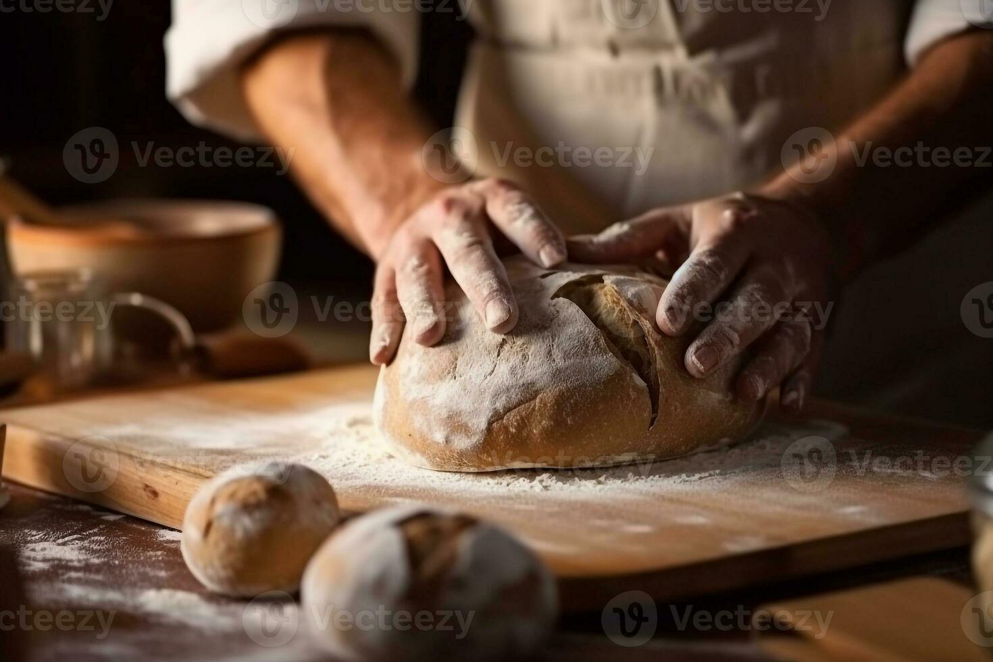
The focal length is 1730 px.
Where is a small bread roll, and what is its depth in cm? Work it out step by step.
Location: (257, 528)
Endpoints: (188, 566), (331, 488)
Size in pixels = sqrt((331 - 188)**2 + (566 - 488)**2) = 163 px
True size ~ 8.5 cm
Depth = focal length * true size / size in pixels = 1730 * 8.5 / 163 = 90.2 cm
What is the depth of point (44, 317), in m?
1.306
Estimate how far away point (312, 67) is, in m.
1.338
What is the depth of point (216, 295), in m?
1.427
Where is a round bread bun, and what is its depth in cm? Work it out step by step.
Location: (556, 381)
Endpoints: (377, 390), (737, 369)
Size in pixels = sqrt((737 - 377)**2 + (390 - 369)**2) = 361 px
True size ~ 22.2 cm
Depth = focal length * true size / size in pixels = 1730 * 22.2 / 361 = 106.4 cm
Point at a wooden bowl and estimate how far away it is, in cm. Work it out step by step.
Location: (161, 251)
Endpoints: (8, 237), (278, 261)
Size in pixels = sqrt((278 - 8)**2 + (261 - 237)**2) = 271 px
True size ~ 22.3 cm
Depth = focal length * true size / size in pixels = 1730 * 22.3 / 271 = 142.4 cm
